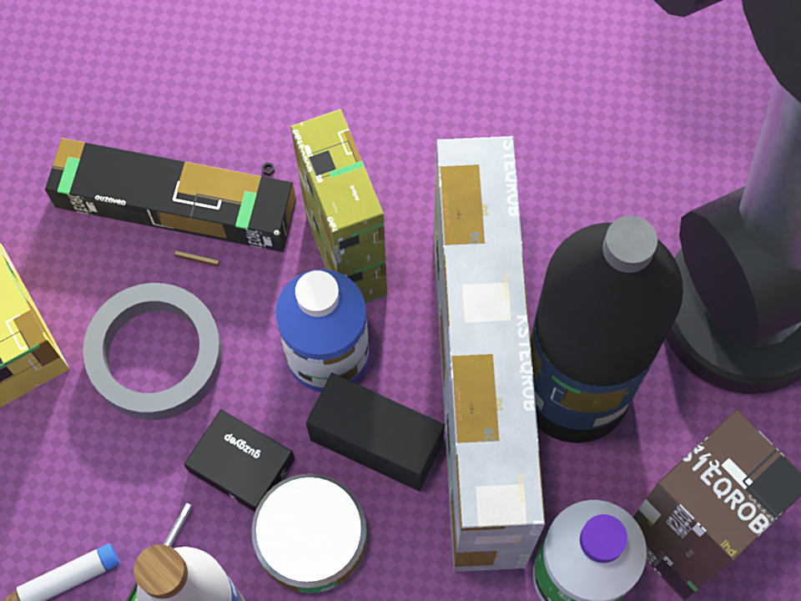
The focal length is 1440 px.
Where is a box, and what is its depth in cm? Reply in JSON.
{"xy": [715, 504], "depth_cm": 92.7}
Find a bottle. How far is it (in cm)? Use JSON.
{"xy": [601, 325], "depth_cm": 89.2}
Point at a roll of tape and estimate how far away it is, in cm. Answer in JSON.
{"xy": [136, 306], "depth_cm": 114.5}
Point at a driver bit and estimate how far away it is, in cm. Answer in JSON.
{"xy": [197, 258], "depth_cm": 117.2}
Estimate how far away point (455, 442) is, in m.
0.957
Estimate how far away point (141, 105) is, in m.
1.226
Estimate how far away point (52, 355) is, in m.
1.105
